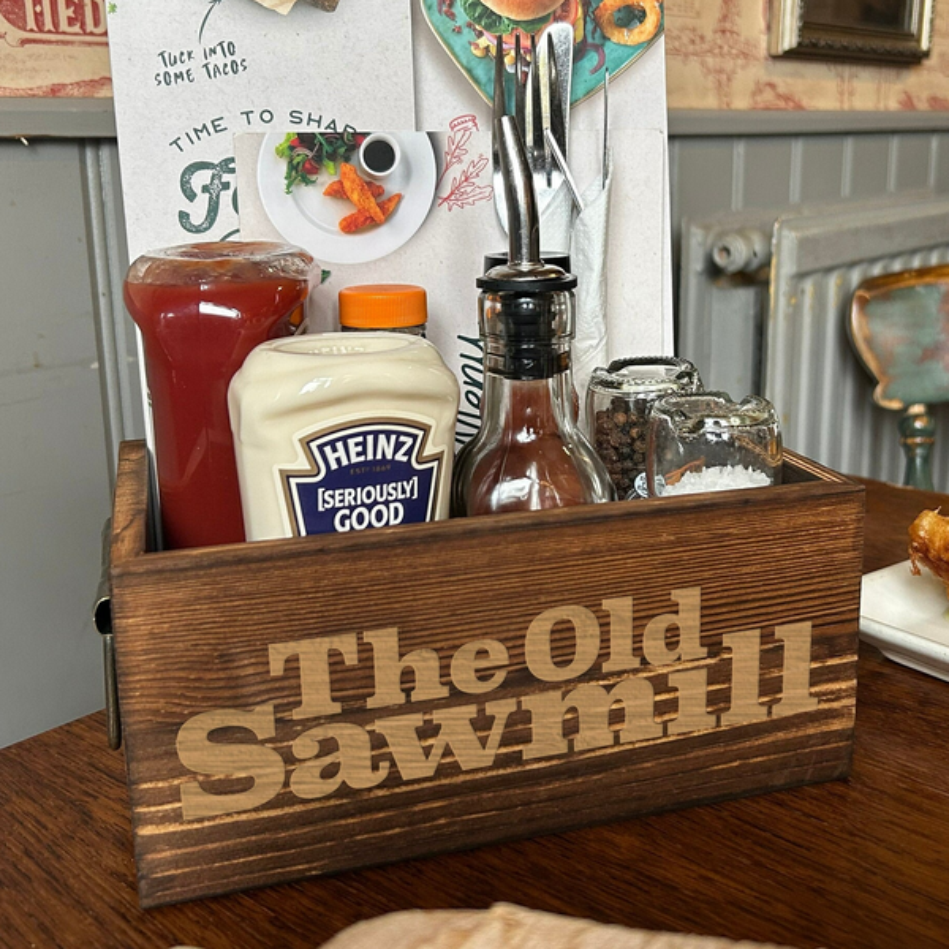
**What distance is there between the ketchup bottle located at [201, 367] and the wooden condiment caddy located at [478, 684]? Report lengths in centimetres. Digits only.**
15.2

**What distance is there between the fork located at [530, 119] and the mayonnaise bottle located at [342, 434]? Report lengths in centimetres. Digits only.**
23.0

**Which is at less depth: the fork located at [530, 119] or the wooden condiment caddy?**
wooden condiment caddy

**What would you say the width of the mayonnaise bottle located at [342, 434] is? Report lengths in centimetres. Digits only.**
7.6

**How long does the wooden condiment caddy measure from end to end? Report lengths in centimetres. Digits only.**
24.8

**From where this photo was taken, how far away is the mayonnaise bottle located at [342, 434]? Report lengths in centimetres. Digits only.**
52.5

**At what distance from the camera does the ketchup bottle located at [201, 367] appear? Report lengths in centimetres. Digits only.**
56.0

